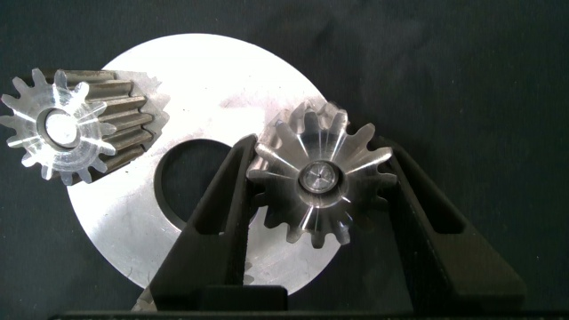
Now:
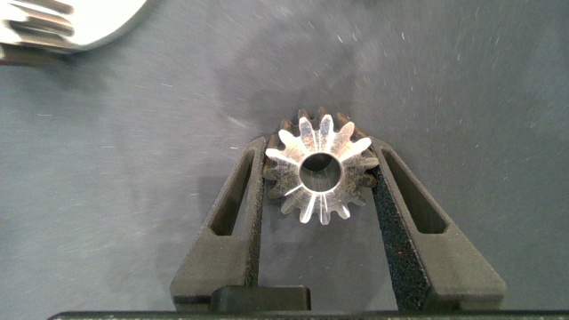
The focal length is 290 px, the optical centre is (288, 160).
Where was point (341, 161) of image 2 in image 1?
moved
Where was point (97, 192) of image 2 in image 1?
out of view
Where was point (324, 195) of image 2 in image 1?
moved
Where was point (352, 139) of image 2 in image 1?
moved
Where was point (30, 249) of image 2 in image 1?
out of view
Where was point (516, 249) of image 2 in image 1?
out of view
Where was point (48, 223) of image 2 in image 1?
out of view
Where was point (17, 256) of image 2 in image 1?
out of view
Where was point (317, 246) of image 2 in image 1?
out of view
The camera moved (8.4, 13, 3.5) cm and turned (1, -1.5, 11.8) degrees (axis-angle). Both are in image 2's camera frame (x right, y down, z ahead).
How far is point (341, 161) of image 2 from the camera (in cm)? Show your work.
Same point in image 1: it moved, so can't triangulate
Depth ≈ 10.4 cm
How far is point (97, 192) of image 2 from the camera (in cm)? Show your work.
Same point in image 1: out of view, so can't triangulate
Depth ≈ 14.1 cm
